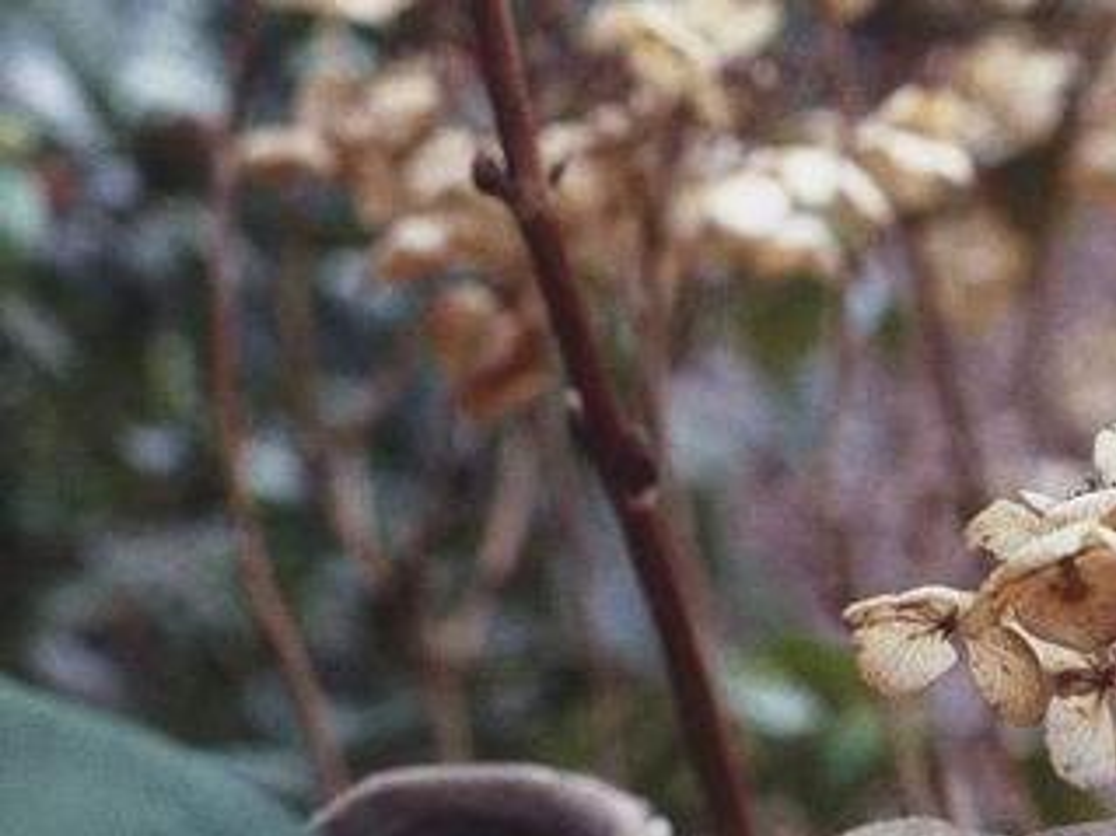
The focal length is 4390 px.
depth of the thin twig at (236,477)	1.3 meters
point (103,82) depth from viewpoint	1.6 meters
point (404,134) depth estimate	1.2 meters
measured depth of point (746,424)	1.8 meters
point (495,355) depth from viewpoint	1.2 meters
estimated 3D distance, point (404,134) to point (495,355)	0.1 meters
